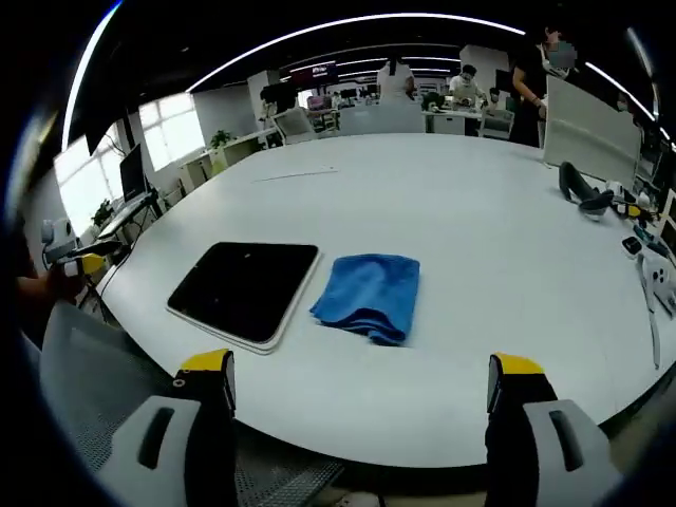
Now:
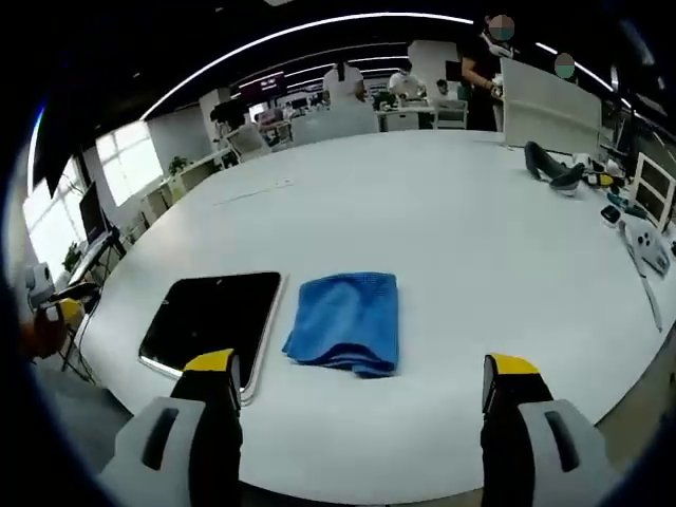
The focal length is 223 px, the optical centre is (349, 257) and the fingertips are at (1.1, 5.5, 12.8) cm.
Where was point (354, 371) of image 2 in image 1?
[369, 336]
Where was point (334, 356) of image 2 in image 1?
[355, 320]
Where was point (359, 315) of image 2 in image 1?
[383, 290]
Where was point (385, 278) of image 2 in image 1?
[410, 262]
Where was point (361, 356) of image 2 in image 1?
[379, 322]
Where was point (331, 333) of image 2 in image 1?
[355, 302]
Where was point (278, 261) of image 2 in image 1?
[315, 237]
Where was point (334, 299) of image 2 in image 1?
[363, 275]
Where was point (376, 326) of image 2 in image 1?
[396, 301]
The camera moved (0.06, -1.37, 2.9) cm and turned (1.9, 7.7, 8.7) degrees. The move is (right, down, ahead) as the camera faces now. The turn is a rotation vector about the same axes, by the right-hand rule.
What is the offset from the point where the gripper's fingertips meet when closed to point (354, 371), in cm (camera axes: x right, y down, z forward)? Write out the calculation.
Same point in image 1: (369, 336)
Lens distortion: too large to triangulate
Depth by eye ~ 15.5 cm
Right of the camera ~ 0.3 cm
Down from the camera ~ 8.8 cm
Offset = (right, down, depth) - fingertips = (0.3, 8.8, 15.5) - (1.1, 5.5, 12.8) = (-0.8, 3.3, 2.7) cm
Between the fingers? no
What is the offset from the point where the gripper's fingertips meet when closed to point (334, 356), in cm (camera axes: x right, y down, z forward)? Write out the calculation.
Same point in image 1: (355, 320)
Lens distortion: too large to triangulate
Depth by eye ~ 16.5 cm
Right of the camera ~ -1.2 cm
Down from the camera ~ 7.9 cm
Offset = (right, down, depth) - fingertips = (-1.2, 7.9, 16.5) - (1.1, 5.5, 12.8) = (-2.3, 2.4, 3.7) cm
Between the fingers? no
